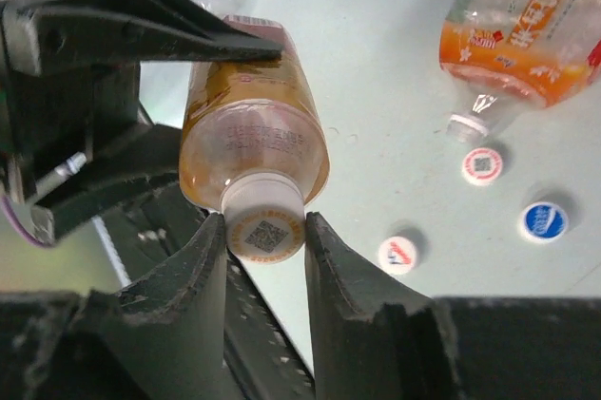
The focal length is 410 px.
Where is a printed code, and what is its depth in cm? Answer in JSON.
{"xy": [267, 236], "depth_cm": 13.9}
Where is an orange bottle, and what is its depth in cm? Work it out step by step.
Location: (253, 153)
Edges: (183, 133), (325, 146)
Span in pixels = sqrt((325 - 183)**2 + (146 - 133)**2) = 143 px
True span ~ 5.9 cm
Distance from the camera = focal length * true span / span in pixels = 410 * 5.9 / 143 = 16.9 cm
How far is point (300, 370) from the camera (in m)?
0.36
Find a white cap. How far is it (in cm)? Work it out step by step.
Location: (261, 200)
Edges: (263, 173), (263, 262)
Span in pixels = 262 - 173 = 89 px
True span ~ 3.1 cm
Distance from the camera = focal length * true span / span in pixels = 410 * 3.1 / 89 = 14.3 cm
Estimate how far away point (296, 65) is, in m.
0.21
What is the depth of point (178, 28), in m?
0.20
